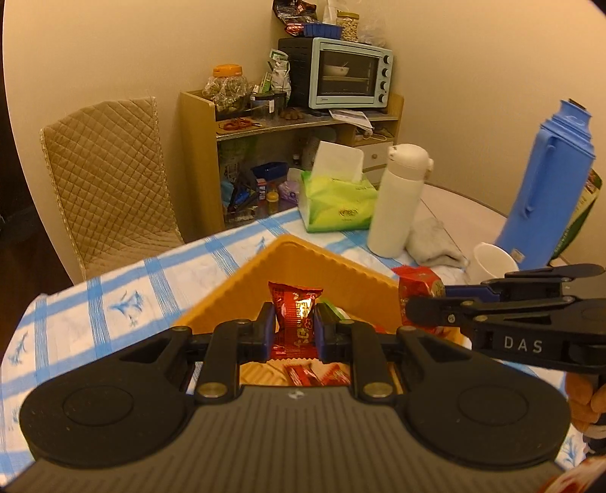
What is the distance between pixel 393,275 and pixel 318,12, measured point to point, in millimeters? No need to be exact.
1329 mm
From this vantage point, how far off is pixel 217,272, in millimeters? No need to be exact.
429 mm
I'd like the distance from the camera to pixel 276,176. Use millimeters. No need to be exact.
1244 mm
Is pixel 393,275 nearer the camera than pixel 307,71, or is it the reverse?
pixel 393,275
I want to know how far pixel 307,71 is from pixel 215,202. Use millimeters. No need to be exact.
620 mm
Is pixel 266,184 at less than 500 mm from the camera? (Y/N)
N
